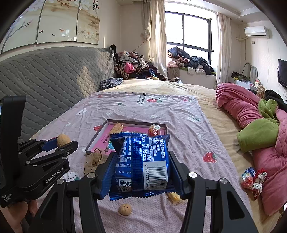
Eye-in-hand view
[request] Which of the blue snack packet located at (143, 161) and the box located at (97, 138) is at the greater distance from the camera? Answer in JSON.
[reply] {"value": "box"}
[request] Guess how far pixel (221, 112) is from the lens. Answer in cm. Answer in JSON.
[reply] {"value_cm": 71.2}
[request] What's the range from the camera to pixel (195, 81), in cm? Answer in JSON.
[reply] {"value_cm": 247.0}
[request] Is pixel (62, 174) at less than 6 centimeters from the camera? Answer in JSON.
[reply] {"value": false}
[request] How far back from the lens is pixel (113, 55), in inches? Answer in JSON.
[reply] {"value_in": 59.9}
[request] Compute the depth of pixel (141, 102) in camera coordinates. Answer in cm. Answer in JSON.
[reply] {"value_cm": 80.8}
